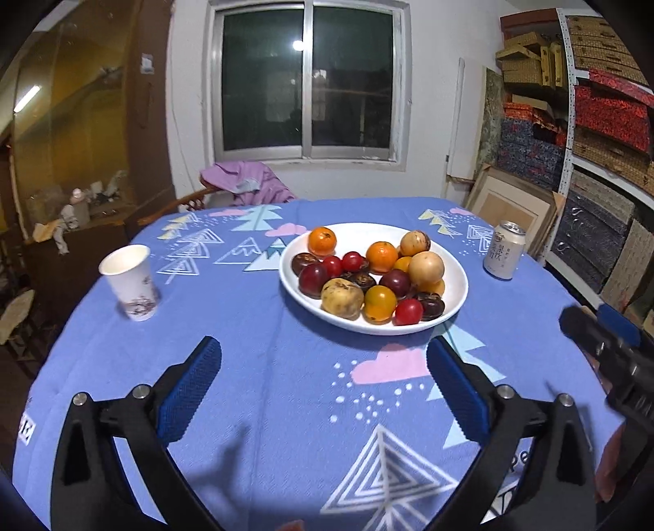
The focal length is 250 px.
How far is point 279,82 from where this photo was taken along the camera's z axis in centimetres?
114.5

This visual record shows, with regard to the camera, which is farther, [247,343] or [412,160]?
[412,160]

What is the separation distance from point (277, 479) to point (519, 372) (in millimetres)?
268

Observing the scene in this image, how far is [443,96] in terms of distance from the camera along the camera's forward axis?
1.11m

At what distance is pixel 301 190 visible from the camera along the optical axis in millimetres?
1396

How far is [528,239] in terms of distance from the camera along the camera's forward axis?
92.2 centimetres

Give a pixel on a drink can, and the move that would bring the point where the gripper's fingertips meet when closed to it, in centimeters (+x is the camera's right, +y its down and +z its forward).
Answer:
(504, 255), offset (29.9, -5.7, 20.7)

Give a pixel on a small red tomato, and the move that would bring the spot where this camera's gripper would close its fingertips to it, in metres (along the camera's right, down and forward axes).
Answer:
[352, 260], offset (0.038, -0.046, 0.197)

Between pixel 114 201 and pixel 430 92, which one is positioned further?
pixel 430 92

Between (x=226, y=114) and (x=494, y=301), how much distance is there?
1.57m

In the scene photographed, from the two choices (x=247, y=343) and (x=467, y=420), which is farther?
(x=247, y=343)

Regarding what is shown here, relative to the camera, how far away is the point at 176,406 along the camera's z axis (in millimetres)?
64

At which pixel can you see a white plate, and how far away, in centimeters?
(356,234), 42.8 centimeters

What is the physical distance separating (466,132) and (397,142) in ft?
1.54

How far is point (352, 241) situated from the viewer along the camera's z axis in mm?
424

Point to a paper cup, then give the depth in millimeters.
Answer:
(131, 282), 235 millimeters

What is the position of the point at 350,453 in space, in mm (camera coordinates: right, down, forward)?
(21, 144, 158)

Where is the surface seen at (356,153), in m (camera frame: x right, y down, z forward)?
(0.200, -0.704, 1.410)

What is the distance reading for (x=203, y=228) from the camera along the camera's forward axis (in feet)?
1.65

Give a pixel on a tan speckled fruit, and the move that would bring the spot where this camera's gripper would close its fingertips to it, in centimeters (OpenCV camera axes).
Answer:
(414,243), offset (12.1, -6.9, 18.8)

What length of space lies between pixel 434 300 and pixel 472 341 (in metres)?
0.07

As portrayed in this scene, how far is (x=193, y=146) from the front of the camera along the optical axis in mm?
1151
